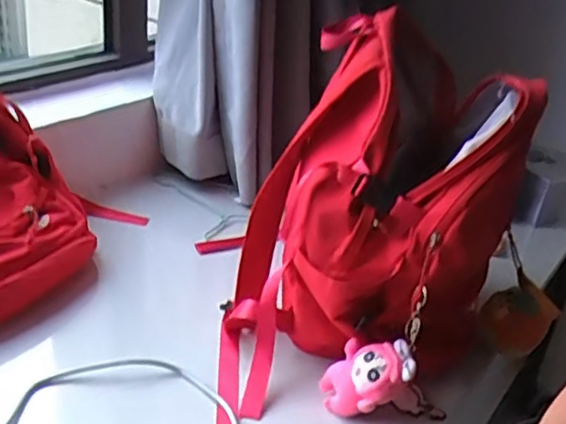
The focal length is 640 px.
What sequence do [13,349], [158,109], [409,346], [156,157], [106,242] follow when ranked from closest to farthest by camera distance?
1. [409,346]
2. [13,349]
3. [106,242]
4. [158,109]
5. [156,157]

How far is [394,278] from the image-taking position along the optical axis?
0.728 meters

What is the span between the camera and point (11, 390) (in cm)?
88.2

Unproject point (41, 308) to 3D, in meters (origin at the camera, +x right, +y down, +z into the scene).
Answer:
(-0.341, 0.135, 0.891)

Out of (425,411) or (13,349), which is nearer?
(425,411)

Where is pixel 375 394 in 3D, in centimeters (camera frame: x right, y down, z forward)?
(10.4, 20.4, 71.0)

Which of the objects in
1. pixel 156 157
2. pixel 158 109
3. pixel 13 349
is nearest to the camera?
pixel 13 349

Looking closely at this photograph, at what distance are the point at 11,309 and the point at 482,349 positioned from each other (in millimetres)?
632

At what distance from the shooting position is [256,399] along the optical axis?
752 millimetres

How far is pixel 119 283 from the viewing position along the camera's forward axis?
3.315 ft

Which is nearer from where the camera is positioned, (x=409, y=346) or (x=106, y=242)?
(x=409, y=346)

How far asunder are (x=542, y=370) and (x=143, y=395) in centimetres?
89.6

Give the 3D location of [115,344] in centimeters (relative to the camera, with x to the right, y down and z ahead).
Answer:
(-26.8, 21.2, 101.3)

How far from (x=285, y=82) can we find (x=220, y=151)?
6.63 inches

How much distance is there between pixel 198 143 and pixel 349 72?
15.35 inches

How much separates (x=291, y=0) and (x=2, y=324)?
25.81 inches

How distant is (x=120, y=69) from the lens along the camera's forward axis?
1.236 m

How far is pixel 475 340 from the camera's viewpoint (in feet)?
2.739

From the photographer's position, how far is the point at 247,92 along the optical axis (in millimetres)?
1049

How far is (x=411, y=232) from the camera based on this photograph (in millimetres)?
719

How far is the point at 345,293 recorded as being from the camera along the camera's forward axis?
735 mm
